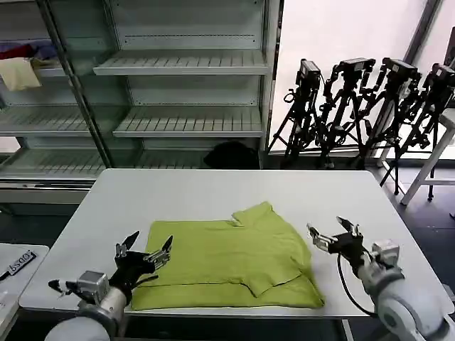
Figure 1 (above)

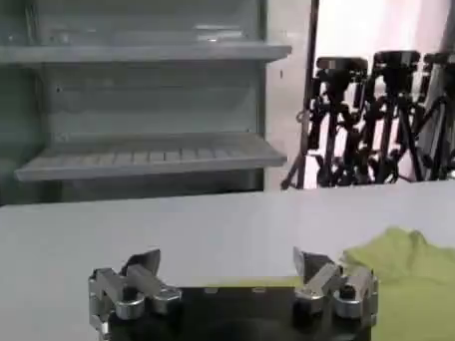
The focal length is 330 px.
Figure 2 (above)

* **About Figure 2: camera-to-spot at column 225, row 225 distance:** 56 centimetres
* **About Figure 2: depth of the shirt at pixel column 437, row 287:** 42 centimetres
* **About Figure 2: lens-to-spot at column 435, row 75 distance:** 151 centimetres
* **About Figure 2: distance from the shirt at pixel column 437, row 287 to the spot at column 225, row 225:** 30 centimetres
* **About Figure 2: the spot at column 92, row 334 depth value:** 33 centimetres
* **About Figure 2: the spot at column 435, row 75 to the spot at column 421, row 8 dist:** 47 centimetres
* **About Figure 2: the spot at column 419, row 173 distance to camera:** 151 centimetres
